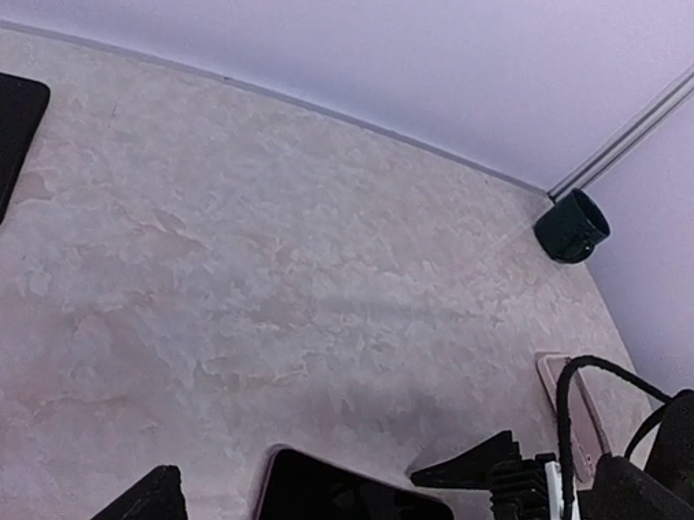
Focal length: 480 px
Question: Estimate the distance from the camera to pixel (30,138). I need it in millimeters. Number only.
Answer: 306

Question: Tell me the distance from the camera to pixel (149,114). I need it in millimeters. Number only.
Answer: 400

Question: Which is the closer of the two, pixel (403,153) or pixel (292,422)?
Answer: pixel (292,422)

Question: Can you tell me whether pixel (258,260) or pixel (660,4) is closer to the camera?
Answer: pixel (258,260)

Question: What's the depth to pixel (541,331) in millimeters? Number only.
Answer: 546

Question: what is distance between pixel (30,138) and pixel (660,4)
I need it in millimeters. Number only.
Answer: 765

